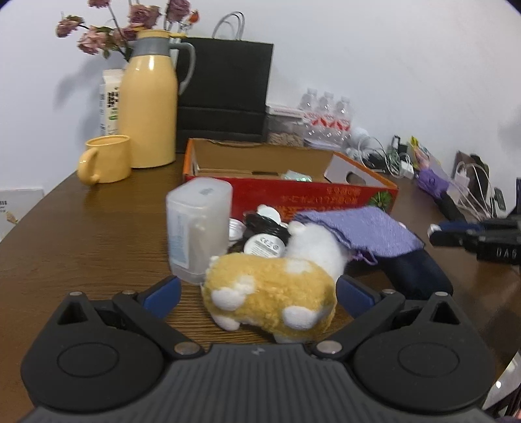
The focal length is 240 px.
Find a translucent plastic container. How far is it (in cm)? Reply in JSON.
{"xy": [198, 207], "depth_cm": 18.8}
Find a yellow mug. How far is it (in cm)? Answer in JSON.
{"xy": [105, 160], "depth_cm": 37.5}
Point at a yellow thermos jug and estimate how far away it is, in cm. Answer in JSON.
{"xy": [149, 84], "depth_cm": 40.5}
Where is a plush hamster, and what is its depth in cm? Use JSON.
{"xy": [286, 295], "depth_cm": 15.2}
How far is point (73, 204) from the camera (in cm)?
31.2
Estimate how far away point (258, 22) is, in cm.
57.1
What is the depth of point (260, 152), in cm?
50.2
